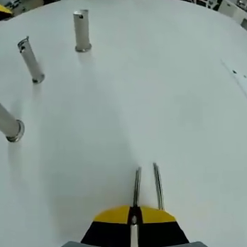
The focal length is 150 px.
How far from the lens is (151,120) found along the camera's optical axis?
0.158 m

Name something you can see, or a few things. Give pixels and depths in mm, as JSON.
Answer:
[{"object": "cotter pin", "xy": [137, 188], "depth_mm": 125}]

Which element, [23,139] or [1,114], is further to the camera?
[23,139]

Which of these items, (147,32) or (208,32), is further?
(208,32)

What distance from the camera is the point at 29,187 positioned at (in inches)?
4.50

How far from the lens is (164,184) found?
0.128m

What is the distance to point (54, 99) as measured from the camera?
16.2 centimetres

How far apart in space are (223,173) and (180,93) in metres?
0.111

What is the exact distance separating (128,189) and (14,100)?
175 millimetres

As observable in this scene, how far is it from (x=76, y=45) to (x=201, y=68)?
202 millimetres

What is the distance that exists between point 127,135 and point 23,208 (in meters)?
0.130

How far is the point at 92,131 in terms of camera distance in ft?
0.483

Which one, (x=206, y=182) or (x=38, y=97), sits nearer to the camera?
(x=206, y=182)

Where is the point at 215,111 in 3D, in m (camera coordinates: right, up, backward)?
(0.123, 0.020, -0.176)

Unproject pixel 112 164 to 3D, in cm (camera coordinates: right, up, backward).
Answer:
(-1.0, -3.8, -13.3)

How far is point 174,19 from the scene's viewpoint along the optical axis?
1.026 feet

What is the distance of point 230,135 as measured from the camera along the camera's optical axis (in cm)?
16.1

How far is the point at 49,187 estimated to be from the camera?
0.117 meters
